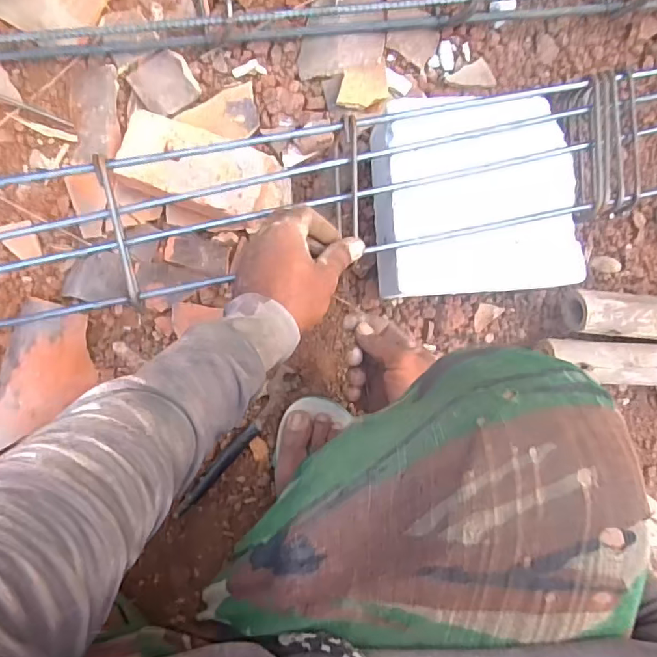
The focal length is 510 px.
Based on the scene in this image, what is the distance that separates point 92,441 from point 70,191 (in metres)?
0.425

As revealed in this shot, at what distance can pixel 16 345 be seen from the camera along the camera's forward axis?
1.919 ft

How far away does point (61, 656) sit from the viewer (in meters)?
0.265

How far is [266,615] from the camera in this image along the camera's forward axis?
27.9 cm

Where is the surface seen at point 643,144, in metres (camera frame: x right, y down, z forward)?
(0.402, -0.235, 0.655)

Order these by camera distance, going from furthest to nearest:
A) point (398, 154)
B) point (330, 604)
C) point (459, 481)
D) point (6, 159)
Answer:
point (6, 159) > point (398, 154) > point (330, 604) > point (459, 481)

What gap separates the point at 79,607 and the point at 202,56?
0.576 metres

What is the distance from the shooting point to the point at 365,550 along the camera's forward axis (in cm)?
23.3

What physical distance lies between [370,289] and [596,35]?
42.9cm

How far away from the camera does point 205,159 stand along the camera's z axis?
0.562 metres

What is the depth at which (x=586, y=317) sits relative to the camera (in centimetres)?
58.2

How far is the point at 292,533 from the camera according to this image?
262 mm

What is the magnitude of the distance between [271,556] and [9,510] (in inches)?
5.09

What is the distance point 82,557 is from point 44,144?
520mm

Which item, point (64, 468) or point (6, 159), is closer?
point (64, 468)

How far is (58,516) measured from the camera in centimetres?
25.1

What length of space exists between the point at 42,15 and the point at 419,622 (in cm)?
70.3

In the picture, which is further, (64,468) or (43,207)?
(43,207)

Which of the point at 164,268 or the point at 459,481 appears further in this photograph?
the point at 164,268

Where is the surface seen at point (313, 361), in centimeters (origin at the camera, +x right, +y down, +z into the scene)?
(-1.8, 4.1, 63.5)

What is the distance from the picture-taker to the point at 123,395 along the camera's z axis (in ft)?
1.049

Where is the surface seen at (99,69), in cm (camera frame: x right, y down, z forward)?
(-26.5, -29.9, 59.3)

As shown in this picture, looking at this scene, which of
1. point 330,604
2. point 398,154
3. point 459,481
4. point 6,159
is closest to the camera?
point 459,481
